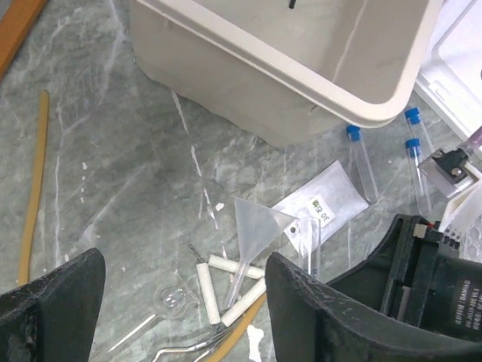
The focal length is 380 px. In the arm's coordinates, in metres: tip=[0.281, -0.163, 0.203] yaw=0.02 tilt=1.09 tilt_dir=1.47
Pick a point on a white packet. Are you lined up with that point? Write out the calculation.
White packet: at (328, 199)
Where the gripper would land, going straight down: (142, 272)
Offset right in the picture: about 0.186 m
Offset up in the picture: about 0.077 m
Picture right, in the arm's axes = (cos(yaw), sin(yaw)) = (cos(0.02), sin(0.02)) = (1.000, 0.020)
Picture up, in the arm's axes = (-sin(yaw), cos(yaw)) = (-0.020, 1.000)
Move = offset right * picture right + offset up * picture up = 0.186 * (1.000, 0.020) + 0.077 * (-0.020, 1.000) = (0.184, 0.081) m
New position = tip + move = (0.281, -0.163) + (0.184, 0.081) = (0.465, -0.082) m
Distance to move = sqrt(0.184^2 + 0.081^2) = 0.201 m
Lined up (within 0.02 m)? 0.201 >= 0.02, so no
